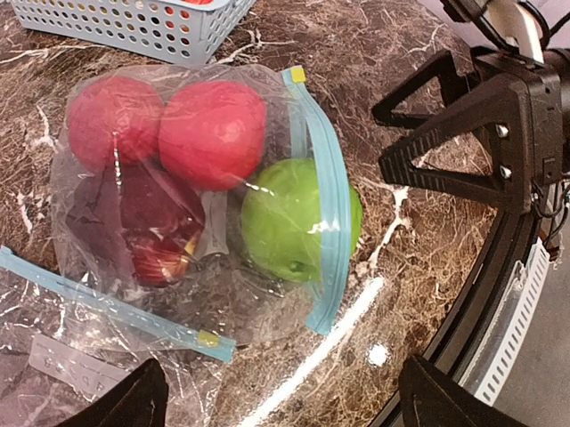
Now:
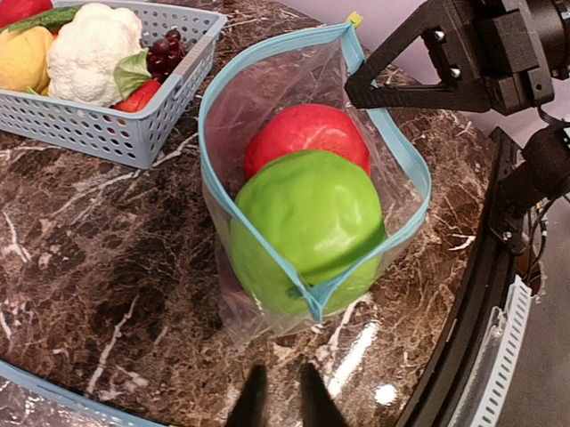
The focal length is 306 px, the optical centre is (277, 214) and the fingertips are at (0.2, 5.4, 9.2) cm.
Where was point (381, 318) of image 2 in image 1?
[418, 245]
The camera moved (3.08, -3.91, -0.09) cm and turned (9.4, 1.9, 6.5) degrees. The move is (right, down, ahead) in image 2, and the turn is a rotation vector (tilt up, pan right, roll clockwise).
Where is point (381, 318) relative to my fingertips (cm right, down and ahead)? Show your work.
Same point in image 1: (418, 245)
Lens distortion: too large to triangulate
Depth by eye ≈ 25.9 cm
Right of the camera ≈ 9.6 cm
Down from the camera ≈ 9.6 cm
Offset = (right, down, depth) − fingertips = (9.6, 9.6, 25.9) − (0.2, 5.4, 9.2) = (9.4, 4.2, 16.7) cm
Is that point where the fingertips would close? no
